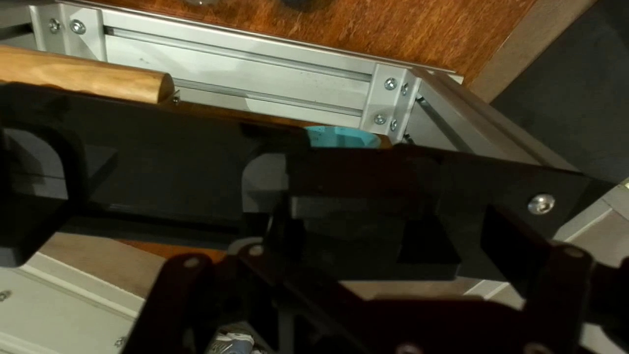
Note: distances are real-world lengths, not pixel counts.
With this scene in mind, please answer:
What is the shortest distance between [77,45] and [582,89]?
149.5cm

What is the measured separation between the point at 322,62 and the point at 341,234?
0.880 feet

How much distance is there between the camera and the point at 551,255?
0.373 feet

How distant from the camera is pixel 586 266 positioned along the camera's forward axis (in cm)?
10.8

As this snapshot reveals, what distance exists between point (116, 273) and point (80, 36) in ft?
4.887

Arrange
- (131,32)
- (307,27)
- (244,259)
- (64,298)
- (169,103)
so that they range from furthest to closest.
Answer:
1. (64,298)
2. (307,27)
3. (131,32)
4. (169,103)
5. (244,259)

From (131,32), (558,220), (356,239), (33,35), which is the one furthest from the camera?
(131,32)

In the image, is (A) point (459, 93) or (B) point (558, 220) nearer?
(B) point (558, 220)

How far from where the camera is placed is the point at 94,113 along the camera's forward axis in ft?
0.526

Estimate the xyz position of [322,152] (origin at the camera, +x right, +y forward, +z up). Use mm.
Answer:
(2, 170, 12)

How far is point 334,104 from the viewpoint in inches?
15.72

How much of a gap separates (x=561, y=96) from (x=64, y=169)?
1.514 m

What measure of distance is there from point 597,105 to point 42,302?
216.9 cm

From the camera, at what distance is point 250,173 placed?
0.562ft

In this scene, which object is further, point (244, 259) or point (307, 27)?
point (307, 27)

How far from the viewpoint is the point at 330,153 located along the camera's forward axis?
170mm

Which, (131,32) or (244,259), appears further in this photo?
(131,32)

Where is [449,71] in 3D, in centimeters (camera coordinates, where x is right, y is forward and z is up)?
(14.8, 40.6, 12.2)

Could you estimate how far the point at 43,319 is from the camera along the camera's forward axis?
132.3 centimetres

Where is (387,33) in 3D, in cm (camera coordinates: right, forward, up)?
(7.8, 40.0, 16.2)

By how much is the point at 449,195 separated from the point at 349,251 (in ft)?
0.236

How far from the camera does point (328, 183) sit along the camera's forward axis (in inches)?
5.88

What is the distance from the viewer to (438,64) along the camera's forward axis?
1.383ft
